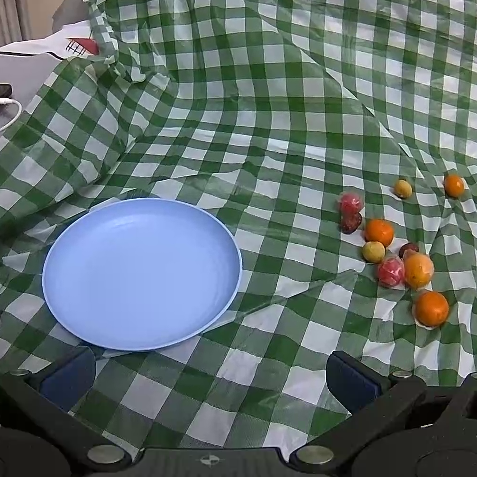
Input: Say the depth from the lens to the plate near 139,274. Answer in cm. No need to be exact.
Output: 36 centimeters
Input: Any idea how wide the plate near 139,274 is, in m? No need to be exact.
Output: 0.20 meters
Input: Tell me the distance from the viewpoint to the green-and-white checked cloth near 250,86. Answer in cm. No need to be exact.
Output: 55 centimeters
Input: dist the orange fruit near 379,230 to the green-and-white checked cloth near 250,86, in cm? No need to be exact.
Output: 34 centimeters
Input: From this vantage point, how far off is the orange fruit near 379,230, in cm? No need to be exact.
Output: 40 centimeters
